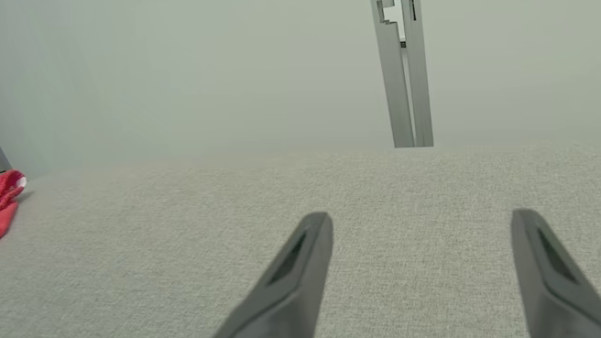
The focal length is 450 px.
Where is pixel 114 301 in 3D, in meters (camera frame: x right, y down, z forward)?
(-0.135, 0.099, 0.368)

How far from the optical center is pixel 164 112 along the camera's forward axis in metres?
1.032

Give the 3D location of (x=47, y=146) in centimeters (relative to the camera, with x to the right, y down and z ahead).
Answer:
(-58.8, -5.2, 121.9)

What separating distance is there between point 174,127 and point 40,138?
1.254 ft

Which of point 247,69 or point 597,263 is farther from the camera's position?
point 247,69

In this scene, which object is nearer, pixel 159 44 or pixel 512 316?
pixel 512 316

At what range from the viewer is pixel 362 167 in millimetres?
484

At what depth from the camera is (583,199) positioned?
330 mm

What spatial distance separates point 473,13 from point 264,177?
44.3 centimetres

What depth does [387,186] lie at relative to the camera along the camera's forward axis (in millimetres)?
426

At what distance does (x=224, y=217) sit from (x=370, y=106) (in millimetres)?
471

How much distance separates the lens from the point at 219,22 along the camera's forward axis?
885 mm

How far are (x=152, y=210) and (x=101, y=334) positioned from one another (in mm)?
175

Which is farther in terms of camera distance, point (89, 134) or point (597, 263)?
point (89, 134)

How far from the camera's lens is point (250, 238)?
397mm

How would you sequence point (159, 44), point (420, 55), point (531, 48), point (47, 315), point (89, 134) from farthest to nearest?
1. point (89, 134)
2. point (159, 44)
3. point (420, 55)
4. point (531, 48)
5. point (47, 315)

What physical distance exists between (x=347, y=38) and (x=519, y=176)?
48.8cm

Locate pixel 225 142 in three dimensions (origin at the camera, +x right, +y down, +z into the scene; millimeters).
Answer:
(-149, -55, 1007)

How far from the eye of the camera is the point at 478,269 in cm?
28.7

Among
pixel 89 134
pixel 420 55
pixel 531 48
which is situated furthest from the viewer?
pixel 89 134

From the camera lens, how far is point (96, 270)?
1.361 ft

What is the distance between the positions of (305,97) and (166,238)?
1.674 feet

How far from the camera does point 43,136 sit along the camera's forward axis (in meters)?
1.205
